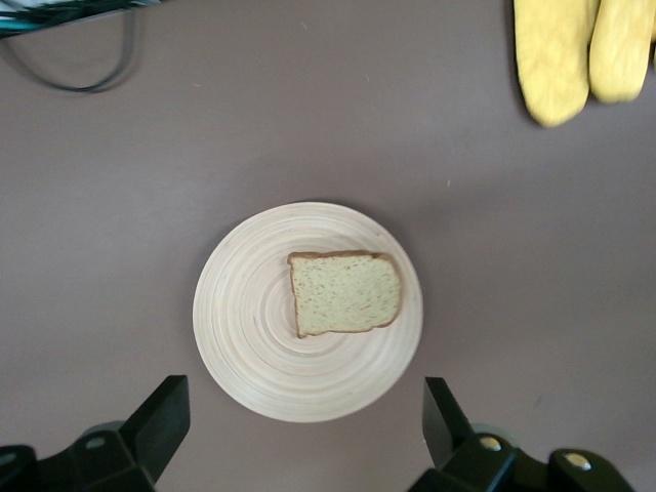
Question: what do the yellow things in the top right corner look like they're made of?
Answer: They look like they're made of soft fabric or leather, like work gloves.

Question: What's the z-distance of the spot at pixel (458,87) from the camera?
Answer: It's 0.532 m away.

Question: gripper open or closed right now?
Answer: Open, jaws apart

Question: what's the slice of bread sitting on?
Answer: The slice of bread is on a round, cream-coloured plate.

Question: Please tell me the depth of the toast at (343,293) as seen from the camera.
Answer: Roughly 0.524 m.

